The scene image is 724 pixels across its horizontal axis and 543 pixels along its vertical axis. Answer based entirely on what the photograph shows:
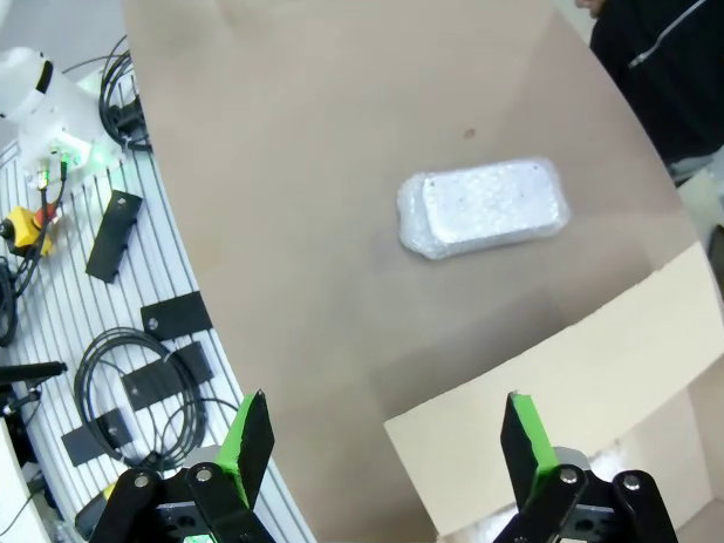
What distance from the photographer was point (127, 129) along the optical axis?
64.2 cm

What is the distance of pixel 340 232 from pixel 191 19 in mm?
411

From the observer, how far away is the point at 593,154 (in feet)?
1.50

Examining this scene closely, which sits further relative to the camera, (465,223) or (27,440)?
(27,440)

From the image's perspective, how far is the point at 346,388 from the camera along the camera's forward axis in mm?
434

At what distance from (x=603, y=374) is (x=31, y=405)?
0.89 metres

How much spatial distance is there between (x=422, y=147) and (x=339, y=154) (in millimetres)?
95

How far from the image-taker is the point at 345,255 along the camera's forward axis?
45.5 centimetres

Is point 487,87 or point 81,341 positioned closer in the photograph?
point 487,87

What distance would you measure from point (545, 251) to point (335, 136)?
272mm

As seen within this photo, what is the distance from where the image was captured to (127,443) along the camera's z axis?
1.863ft

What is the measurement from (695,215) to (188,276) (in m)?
1.77

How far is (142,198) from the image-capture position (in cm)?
63.5

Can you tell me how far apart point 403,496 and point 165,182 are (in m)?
0.46

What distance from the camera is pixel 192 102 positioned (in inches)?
19.54

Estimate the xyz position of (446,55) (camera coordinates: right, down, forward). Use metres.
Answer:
(0.108, -0.275, 0.486)

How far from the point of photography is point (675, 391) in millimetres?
309

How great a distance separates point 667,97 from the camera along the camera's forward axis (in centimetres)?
48.5

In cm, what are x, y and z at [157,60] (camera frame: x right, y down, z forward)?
(-29.5, -30.7, 51.2)

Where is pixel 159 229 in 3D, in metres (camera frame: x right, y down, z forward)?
(-0.326, -0.070, 0.632)

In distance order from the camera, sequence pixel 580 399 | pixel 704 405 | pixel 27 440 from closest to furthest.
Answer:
1. pixel 580 399
2. pixel 704 405
3. pixel 27 440

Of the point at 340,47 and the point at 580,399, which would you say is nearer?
the point at 580,399

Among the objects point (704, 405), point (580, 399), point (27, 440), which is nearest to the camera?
point (580, 399)
